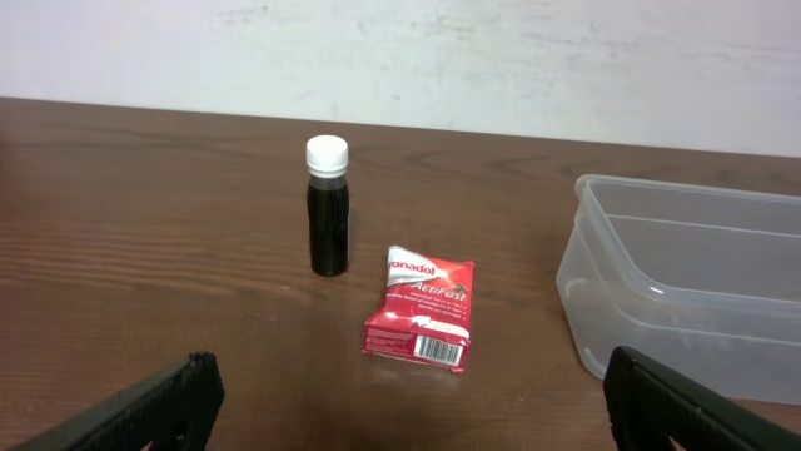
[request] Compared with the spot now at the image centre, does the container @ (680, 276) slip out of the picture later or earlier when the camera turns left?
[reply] earlier
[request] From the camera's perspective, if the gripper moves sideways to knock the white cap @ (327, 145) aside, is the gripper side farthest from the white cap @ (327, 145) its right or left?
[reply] right
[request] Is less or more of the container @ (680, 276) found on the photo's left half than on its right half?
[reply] less
